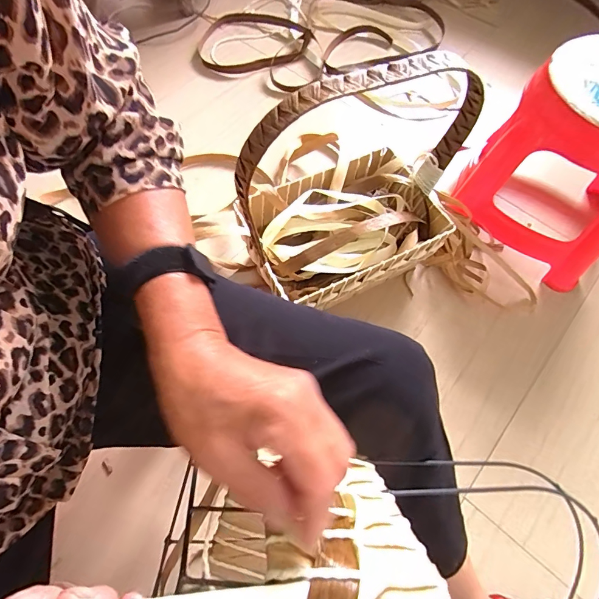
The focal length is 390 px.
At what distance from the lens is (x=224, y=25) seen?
1160mm

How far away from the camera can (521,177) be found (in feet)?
3.054

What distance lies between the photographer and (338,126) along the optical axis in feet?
3.430

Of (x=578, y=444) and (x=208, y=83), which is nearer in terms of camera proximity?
(x=578, y=444)

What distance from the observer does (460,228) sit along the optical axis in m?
0.754

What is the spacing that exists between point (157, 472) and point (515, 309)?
0.741 meters

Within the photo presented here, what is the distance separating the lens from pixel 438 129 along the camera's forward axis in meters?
1.020

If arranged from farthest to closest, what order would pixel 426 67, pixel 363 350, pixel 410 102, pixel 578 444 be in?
1. pixel 410 102
2. pixel 578 444
3. pixel 426 67
4. pixel 363 350

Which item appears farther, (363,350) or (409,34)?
(409,34)

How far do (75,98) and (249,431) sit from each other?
0.672 ft

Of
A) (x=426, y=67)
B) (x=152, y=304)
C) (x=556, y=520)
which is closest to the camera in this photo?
(x=152, y=304)

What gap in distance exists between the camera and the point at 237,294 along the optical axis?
14.91 inches

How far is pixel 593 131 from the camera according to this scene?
0.579m

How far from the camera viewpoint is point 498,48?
1265mm

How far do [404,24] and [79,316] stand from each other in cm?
132.4

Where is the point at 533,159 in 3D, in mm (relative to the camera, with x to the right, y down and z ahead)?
(547, -328, 898)

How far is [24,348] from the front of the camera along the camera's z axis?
25.2 centimetres

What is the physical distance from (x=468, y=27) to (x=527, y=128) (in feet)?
2.824

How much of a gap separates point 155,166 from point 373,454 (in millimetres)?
292

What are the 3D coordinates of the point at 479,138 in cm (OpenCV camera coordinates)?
(71.3, -63.9, 151.6)

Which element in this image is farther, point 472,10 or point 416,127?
point 472,10

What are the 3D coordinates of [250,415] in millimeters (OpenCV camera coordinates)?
(-25, 59, 197)

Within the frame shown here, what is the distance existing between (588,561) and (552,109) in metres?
0.706
